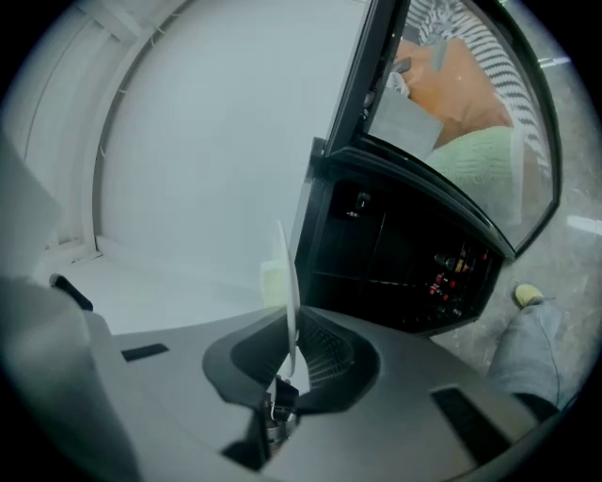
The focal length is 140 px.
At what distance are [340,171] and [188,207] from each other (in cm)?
82.3

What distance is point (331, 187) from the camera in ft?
0.65

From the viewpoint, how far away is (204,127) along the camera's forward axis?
22.15 inches

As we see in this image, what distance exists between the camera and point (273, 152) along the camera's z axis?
2.057 ft

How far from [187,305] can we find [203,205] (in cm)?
57.6

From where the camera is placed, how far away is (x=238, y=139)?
0.60 meters

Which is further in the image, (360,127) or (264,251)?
(264,251)

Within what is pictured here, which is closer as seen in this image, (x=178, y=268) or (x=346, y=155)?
(x=346, y=155)

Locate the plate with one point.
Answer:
[290, 283]

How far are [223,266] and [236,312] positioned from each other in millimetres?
286

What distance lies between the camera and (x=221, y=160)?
2.021 feet

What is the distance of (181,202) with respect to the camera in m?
0.64

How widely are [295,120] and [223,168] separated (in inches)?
17.24

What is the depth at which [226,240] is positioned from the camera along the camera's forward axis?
0.70 metres

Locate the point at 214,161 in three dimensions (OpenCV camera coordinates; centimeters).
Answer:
(-44.4, -40.2, 61.4)

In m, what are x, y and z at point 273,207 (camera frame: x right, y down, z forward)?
(-0.138, -0.157, 0.686)

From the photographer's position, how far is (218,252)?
2.338ft

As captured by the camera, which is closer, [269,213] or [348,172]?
[348,172]
